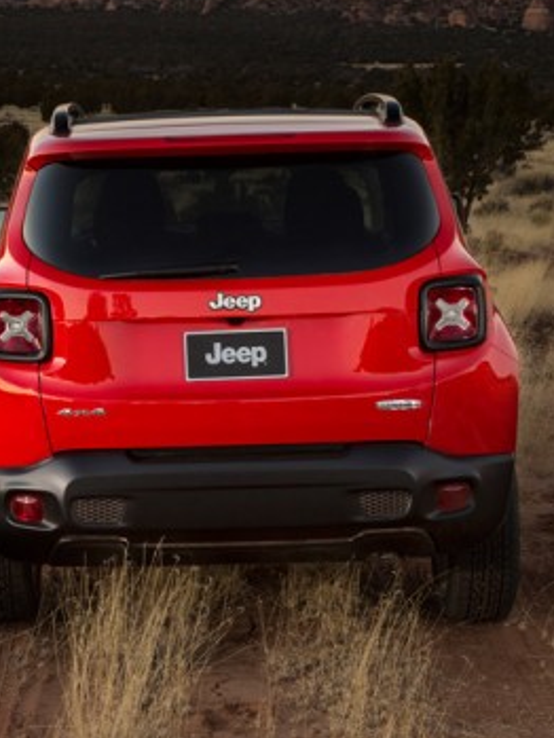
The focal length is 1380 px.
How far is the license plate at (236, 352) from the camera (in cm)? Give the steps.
Opposite edges: (184, 356), (288, 353)
Real size: about 32.0 cm
Apparent size = sqrt((288 - 184)^2 + (356 - 353)^2) = 104 px
Distance = focal length * real size / apparent size = 1380 * 32.0 / 104 = 424.6 cm
